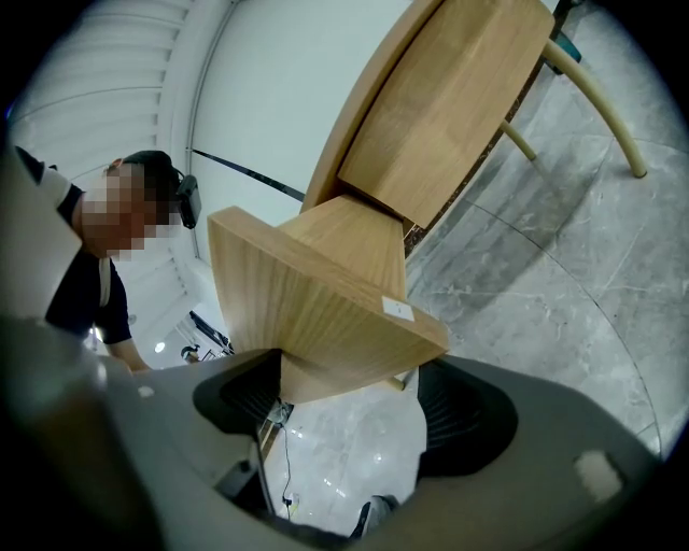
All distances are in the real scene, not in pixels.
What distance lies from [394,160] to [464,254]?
0.59 metres

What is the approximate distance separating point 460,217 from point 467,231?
0.535 ft

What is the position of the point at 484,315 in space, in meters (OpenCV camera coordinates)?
(0.358, 0.116, 0.338)

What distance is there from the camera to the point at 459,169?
0.13 m

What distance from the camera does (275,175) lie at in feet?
4.00

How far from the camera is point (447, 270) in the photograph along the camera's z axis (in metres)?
0.61

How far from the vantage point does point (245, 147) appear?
108.1 cm

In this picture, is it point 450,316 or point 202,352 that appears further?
point 202,352

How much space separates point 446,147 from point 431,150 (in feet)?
0.05

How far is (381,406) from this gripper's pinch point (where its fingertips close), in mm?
592

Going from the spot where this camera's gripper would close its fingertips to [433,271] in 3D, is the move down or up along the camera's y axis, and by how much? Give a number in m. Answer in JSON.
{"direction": "up", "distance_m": 0.050}

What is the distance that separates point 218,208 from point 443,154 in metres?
2.16

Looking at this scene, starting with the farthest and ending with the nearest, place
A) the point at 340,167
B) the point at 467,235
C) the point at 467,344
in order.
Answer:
the point at 467,235 → the point at 467,344 → the point at 340,167

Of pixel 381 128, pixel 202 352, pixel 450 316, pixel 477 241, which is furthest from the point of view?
pixel 202 352

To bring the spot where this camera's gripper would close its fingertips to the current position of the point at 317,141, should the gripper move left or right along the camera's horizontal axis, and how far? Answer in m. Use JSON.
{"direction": "left", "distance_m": 0.206}

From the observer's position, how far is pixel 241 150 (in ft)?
3.60

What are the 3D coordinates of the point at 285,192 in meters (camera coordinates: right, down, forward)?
(-0.515, -0.671, 1.252)

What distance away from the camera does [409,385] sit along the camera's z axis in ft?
1.44

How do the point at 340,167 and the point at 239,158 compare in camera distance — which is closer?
the point at 340,167

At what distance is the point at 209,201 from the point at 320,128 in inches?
60.21

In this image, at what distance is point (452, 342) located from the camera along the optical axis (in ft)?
1.28

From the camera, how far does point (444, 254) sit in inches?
27.55

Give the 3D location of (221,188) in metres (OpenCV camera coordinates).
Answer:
(-1.309, -0.860, 1.340)

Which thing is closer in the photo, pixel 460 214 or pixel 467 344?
pixel 467 344

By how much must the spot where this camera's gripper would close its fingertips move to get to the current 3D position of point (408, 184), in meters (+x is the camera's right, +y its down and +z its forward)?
(0.071, -0.143, 0.044)

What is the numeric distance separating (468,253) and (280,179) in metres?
1.45

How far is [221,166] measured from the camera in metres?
1.19
